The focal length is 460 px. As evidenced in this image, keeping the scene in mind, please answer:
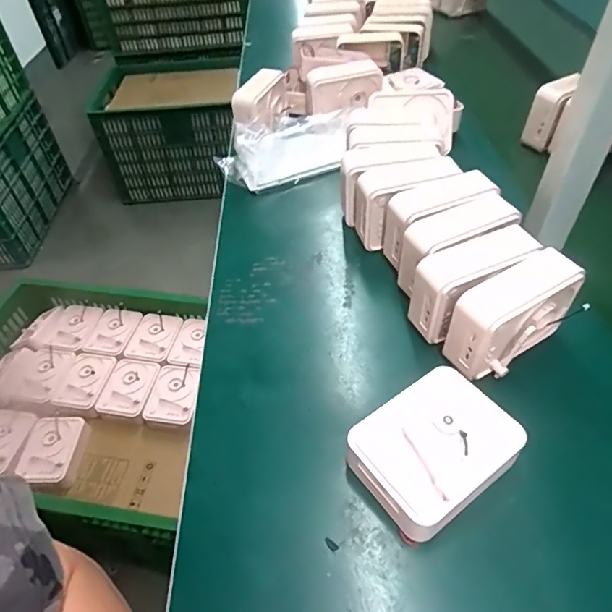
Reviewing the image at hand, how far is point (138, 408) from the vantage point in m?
0.897

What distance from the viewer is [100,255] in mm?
1938

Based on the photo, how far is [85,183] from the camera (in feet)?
6.517

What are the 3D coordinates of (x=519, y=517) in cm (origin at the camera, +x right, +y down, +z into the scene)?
(19.9, 19.8, 43.0)

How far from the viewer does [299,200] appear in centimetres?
71.3

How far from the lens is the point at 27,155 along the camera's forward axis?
1.733 meters

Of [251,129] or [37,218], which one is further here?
[37,218]

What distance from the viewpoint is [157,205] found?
1.950 m

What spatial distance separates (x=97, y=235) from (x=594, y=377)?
1893 mm

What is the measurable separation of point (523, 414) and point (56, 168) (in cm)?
204.8

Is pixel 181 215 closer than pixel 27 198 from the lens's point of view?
No

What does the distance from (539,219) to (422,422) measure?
30.7 centimetres

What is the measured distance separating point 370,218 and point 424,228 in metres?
0.096

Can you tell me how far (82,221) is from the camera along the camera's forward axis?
187.1cm

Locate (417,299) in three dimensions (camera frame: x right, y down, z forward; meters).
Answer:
(0.114, -0.007, 0.470)

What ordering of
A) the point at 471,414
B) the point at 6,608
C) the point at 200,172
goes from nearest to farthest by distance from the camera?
1. the point at 6,608
2. the point at 471,414
3. the point at 200,172

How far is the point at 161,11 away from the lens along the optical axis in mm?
1913

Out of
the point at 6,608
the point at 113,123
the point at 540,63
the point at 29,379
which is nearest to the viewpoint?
the point at 6,608

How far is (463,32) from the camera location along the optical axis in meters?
1.220

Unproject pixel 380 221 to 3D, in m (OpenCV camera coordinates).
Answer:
(0.092, -0.104, 0.565)

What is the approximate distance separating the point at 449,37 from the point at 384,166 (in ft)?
3.012

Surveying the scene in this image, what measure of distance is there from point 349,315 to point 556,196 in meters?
0.266

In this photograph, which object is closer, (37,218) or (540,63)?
(540,63)
